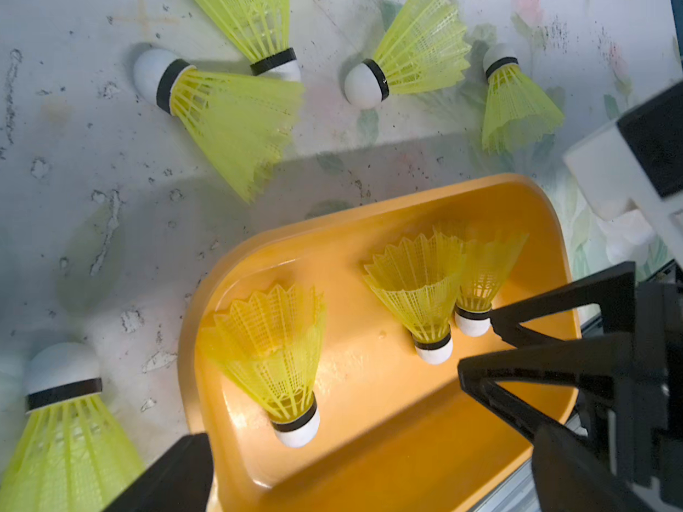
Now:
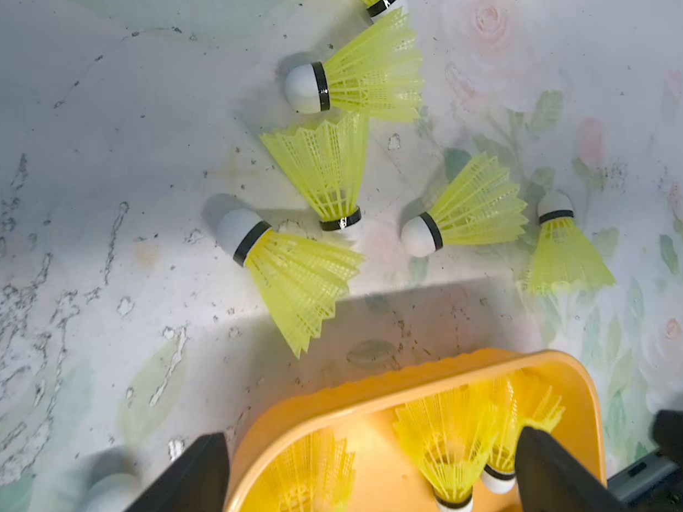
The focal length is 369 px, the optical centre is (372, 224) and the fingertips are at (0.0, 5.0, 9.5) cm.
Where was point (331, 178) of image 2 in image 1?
out of view
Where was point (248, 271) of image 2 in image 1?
[178, 121]
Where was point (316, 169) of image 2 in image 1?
out of view
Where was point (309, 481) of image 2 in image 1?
[284, 340]
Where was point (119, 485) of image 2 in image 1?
[69, 352]
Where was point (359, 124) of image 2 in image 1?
out of view
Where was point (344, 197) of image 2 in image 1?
[272, 28]
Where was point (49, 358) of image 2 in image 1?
out of view
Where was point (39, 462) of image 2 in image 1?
out of view
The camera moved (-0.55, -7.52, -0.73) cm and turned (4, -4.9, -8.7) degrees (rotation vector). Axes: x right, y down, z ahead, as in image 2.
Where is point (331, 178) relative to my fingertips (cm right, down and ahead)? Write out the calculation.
Match in image 1: out of view, so can't triangulate
Depth by eye ≈ 20.7 cm
Right of the camera ≈ -2.3 cm
Down from the camera ≈ -2.4 cm
Offset = (right, down, depth) - fingertips = (-2.3, -2.4, 20.7) - (0.0, 5.0, 9.5) = (-2.3, -7.4, 11.2) cm
Between the fingers? no
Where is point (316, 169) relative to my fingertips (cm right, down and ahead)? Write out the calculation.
Match in image 1: out of view, so can't triangulate
Depth by eye ≈ 20.1 cm
Right of the camera ≈ -3.0 cm
Down from the camera ≈ -2.8 cm
Offset = (right, down, depth) - fingertips = (-3.0, -2.8, 20.1) - (0.0, 5.0, 9.5) = (-3.0, -7.8, 10.6) cm
Between the fingers? no
